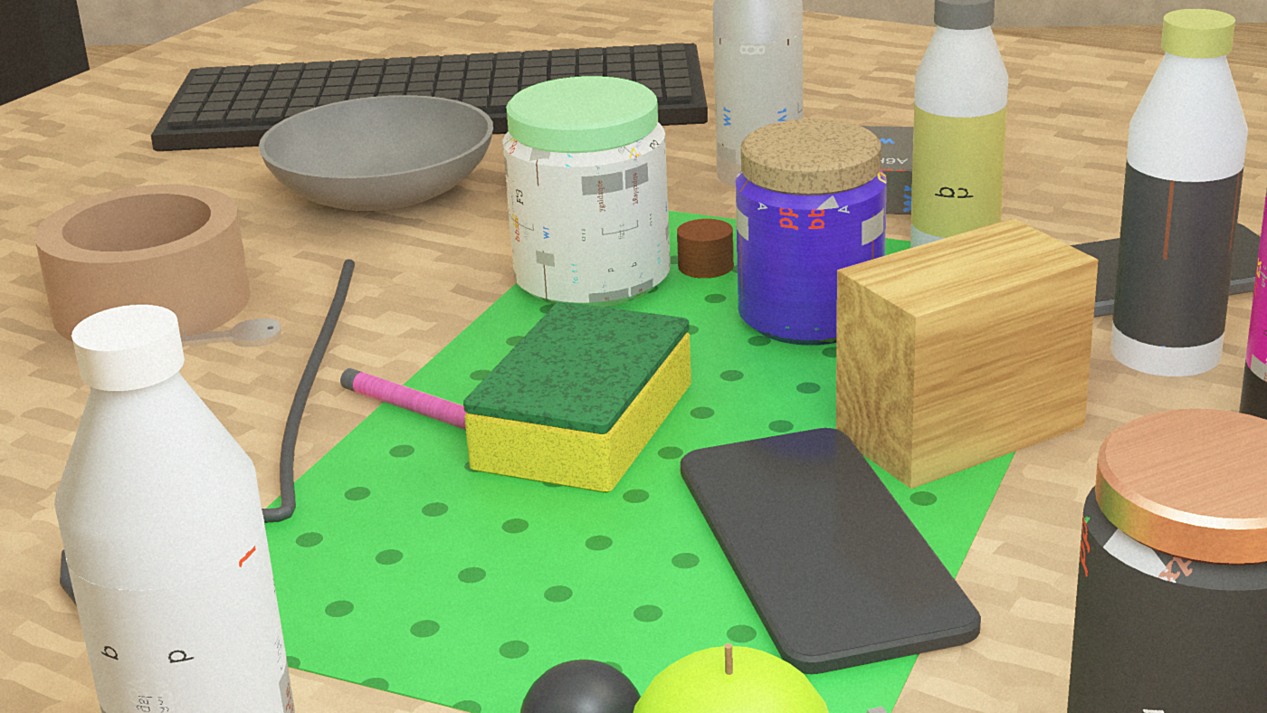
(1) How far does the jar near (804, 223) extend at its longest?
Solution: approximately 11.1 cm
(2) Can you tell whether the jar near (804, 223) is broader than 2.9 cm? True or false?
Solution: true
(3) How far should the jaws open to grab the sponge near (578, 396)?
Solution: approximately 9.0 cm
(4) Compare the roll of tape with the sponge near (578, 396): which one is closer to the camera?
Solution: the sponge
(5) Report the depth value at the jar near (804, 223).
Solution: approximately 85.0 cm
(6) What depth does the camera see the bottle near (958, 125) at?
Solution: approximately 92.5 cm
